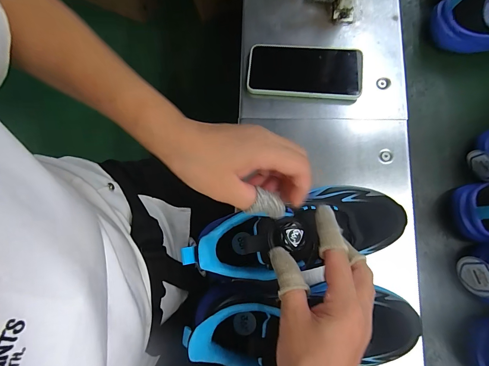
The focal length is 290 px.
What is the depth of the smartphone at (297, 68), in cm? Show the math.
Edges: (248, 69), (362, 75)
Actual size across the line of sight: about 16.6 cm
Apparent size = sqrt((362 - 248)^2 + (75 - 69)^2) = 114 px
Distance from the camera = focal length * actual size / apparent size = 290 * 16.6 / 114 = 42.2 cm
